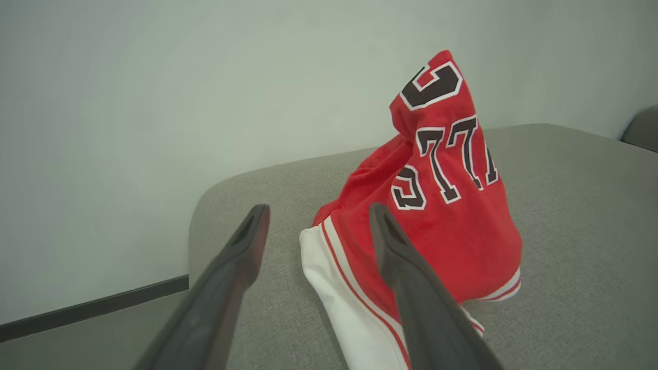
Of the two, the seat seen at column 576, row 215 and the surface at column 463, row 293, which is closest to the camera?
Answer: The surface at column 463, row 293.
